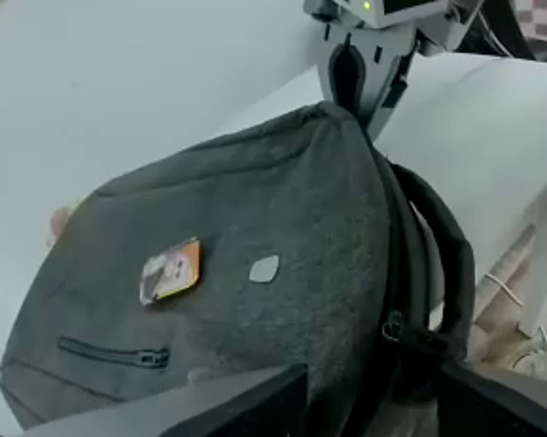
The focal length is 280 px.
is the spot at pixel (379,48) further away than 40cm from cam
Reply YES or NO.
NO
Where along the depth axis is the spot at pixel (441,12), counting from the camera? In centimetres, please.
14.6
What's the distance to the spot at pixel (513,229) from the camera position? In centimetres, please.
13.9
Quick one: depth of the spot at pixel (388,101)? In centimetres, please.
21.2
